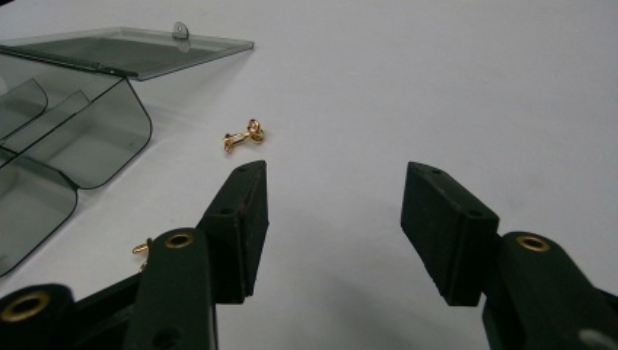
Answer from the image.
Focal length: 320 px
Quick one: depth of the spot at (x=505, y=270)? 6.5 cm
camera to the spot at (x=338, y=48) distance pls 26.0 cm
what is distance of the spot at (x=442, y=292) to the camera 7.9 cm
From the spot at (x=465, y=318), how far is the spot at (x=442, y=292)? 5.2 cm
Is the spot at (x=465, y=318) nearer to the camera than the spot at (x=28, y=168), or the other way round? The spot at (x=465, y=318)
